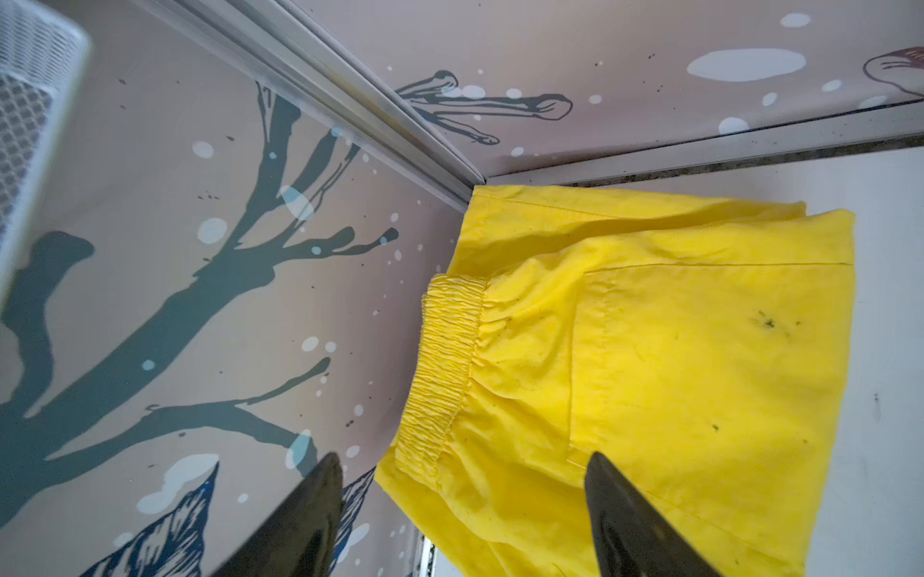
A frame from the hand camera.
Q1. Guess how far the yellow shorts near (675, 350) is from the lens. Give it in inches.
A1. 8

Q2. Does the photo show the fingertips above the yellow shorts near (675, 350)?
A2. no

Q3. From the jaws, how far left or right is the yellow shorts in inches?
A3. right 5

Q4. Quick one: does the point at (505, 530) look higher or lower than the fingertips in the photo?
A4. lower

